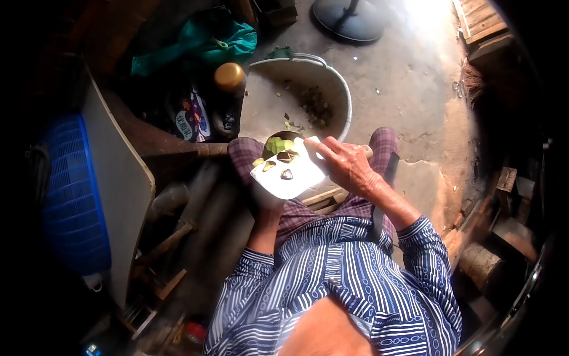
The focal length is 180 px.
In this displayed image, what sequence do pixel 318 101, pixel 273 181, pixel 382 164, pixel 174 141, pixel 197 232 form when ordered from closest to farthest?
pixel 273 181, pixel 174 141, pixel 382 164, pixel 318 101, pixel 197 232

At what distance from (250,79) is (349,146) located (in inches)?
23.06

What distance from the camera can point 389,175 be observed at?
17.78 inches

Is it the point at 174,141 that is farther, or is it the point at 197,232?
the point at 197,232

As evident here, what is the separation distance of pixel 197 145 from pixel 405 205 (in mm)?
533

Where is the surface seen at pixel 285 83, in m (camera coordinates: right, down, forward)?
(0.034, -0.440, 0.713)

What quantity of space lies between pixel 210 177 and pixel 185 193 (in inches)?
8.13

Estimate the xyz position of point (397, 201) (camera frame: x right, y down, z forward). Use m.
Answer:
(0.220, 0.033, 0.281)

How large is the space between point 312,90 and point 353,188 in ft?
2.096

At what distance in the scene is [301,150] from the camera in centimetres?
31.7

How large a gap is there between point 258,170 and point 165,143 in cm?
25.4

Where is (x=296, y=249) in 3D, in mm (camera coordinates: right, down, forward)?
(44, 153, 404)

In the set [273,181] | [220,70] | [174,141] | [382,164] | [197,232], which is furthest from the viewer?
[197,232]

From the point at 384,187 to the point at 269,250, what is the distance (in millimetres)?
265

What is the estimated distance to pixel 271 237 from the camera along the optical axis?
1.233ft

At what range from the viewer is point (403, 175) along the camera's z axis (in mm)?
805

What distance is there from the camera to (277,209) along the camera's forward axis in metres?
0.366

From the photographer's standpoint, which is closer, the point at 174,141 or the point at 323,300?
the point at 323,300

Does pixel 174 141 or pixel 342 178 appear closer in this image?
pixel 342 178

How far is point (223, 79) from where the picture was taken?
0.638 meters

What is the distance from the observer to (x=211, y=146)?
558 millimetres

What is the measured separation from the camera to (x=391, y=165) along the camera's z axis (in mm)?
449

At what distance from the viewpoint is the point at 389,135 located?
1.507 feet
